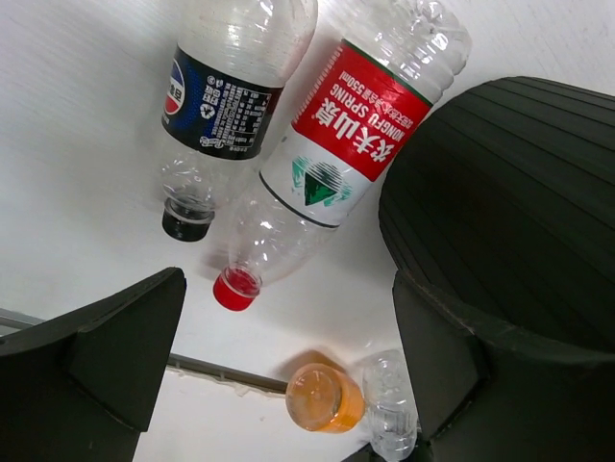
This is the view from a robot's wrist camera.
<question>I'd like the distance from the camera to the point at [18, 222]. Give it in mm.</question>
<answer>Somewhere near 247 mm.</answer>
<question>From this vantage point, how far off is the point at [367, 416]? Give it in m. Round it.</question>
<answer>I'd say 0.52 m.</answer>
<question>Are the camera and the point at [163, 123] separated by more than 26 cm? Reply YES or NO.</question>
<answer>NO</answer>
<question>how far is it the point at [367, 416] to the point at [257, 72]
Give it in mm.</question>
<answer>489 mm</answer>
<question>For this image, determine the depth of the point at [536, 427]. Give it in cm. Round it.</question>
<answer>Estimated at 6 cm.</answer>
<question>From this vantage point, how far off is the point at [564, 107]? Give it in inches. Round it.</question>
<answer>Estimated at 8 in.</answer>
